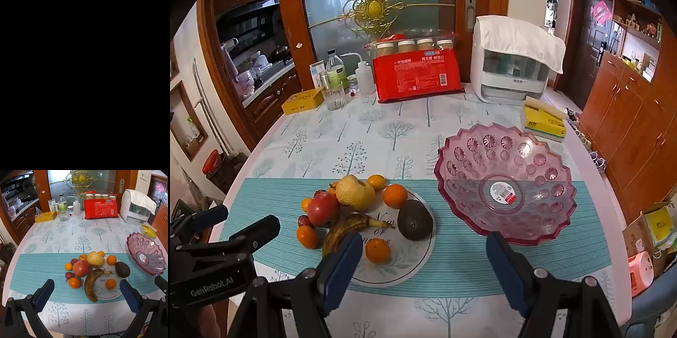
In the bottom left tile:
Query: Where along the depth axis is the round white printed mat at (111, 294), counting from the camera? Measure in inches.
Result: approximately 10.4 in
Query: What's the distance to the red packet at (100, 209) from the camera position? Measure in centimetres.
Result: approximately 51.5 cm
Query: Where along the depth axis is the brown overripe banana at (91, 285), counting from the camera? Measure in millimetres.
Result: approximately 262 mm
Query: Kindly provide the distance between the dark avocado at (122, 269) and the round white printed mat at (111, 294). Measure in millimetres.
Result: approximately 105 mm
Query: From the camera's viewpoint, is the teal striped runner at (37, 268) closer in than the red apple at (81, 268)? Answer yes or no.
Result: no
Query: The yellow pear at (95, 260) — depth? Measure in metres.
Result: approximately 0.285 m
